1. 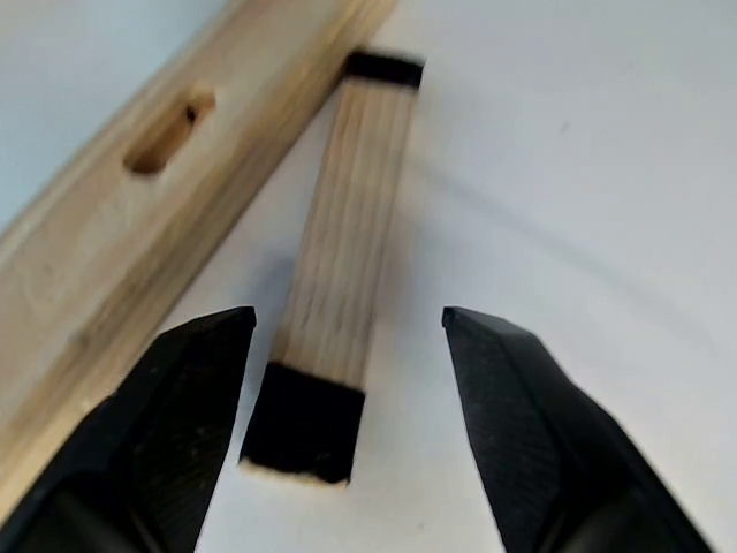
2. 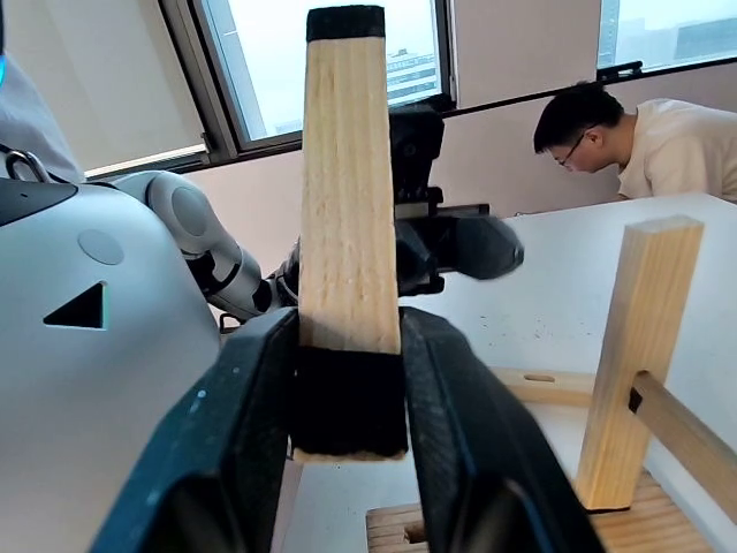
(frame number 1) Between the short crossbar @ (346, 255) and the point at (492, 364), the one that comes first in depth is the point at (492, 364).
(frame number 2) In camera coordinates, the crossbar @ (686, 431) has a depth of nineteen centimetres.
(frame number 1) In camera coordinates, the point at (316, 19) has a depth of twelve centimetres.
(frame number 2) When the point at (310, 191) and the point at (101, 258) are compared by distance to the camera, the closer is the point at (310, 191).
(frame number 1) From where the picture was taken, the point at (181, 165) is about ten centimetres away.
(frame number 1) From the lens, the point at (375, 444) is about ten centimetres away.
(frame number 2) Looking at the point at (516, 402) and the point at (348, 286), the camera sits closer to the point at (516, 402).
